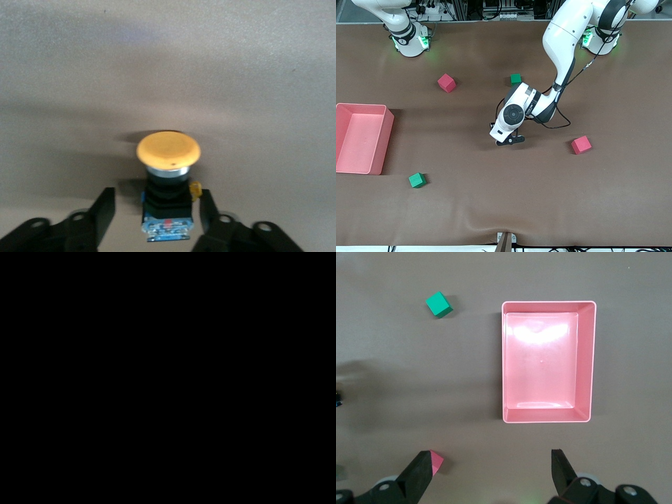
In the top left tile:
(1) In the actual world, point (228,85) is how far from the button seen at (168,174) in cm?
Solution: 6.8 cm
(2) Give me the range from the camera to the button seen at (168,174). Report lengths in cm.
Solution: 11.3 cm
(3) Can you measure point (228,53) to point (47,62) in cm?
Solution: 10.7 cm
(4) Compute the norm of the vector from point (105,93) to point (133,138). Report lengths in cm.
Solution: 3.5 cm
